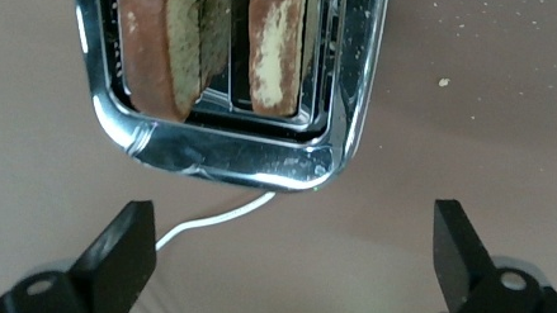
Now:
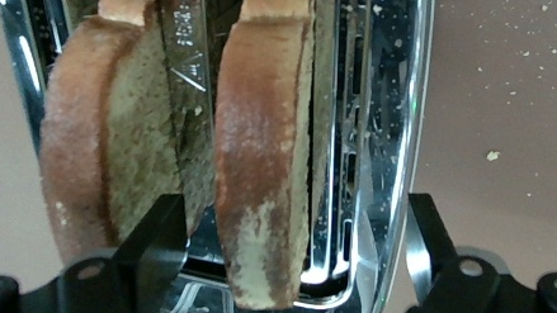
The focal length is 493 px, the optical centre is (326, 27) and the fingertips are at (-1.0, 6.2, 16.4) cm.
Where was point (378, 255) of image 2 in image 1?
[351, 101]
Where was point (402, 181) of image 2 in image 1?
[373, 36]
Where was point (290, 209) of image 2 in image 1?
[300, 8]
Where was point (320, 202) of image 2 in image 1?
[311, 49]
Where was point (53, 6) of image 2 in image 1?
out of view
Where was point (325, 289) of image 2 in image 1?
[308, 134]
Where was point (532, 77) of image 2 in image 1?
[478, 12]
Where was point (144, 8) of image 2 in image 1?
out of view
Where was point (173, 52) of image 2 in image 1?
out of view
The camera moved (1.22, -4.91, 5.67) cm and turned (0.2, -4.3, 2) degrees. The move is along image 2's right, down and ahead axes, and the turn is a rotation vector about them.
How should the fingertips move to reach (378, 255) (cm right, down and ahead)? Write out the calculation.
Same point in image 1: (351, 101)
Lens distortion: small
Corrected for the turn = (351, 101) rotated by (-0.2, 4.3, -2) degrees = (391, 102)
Parallax in y = 102 - 255 = -153 px
Pixels from centre = 102 - 27 = 75 px
Depth = (focal length * move down - pixels from centre * move ahead) / parallax = (493 * (-4.91) - 75 * 5.67) / (-153) = (-2420.63 - 425.25) / (-153) = -2845.88 / (-153) = 18.6 cm
Right of the camera = (x - centre x) * depth / focal length = (378 - 326) * 18.6 / 493 = 2.0 cm
Down from the camera = (y - centre y) * depth / focal length = (255 - 27) * 18.6 / 493 = 8.6 cm
From the fingertips = (right, down, depth) - fingertips = (2.0, 8.6, 18.6) - (-1.0, 6.2, 16.4) = (3.0, 2.4, 2.2) cm
Between the fingers? no
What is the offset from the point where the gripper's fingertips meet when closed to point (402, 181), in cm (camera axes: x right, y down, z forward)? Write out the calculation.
Same point in image 1: (373, 36)
Lens distortion: small
Corrected for the turn = (373, 36) rotated by (-0.2, 4.3, -2) degrees = (411, 36)
Parallax in y = 36 - 181 = -145 px
Pixels from centre = 36 - 27 = 9 px
Depth = (focal length * move down - pixels from centre * move ahead) / parallax = (493 * (-4.91) - 9 * 5.67) / (-145) = (-2420.63 - 51.03) / (-145) = -2471.66 / (-145) = 17.0 cm
Right of the camera = (x - centre x) * depth / focal length = (402 - 326) * 17.0 / 493 = 2.6 cm
Down from the camera = (y - centre y) * depth / focal length = (181 - 27) * 17.0 / 493 = 5.3 cm
From the fingertips = (right, down, depth) - fingertips = (2.6, 5.3, 17.0) - (-1.0, 6.2, 16.4) = (3.6, -0.9, 0.6) cm
Between the fingers? maybe
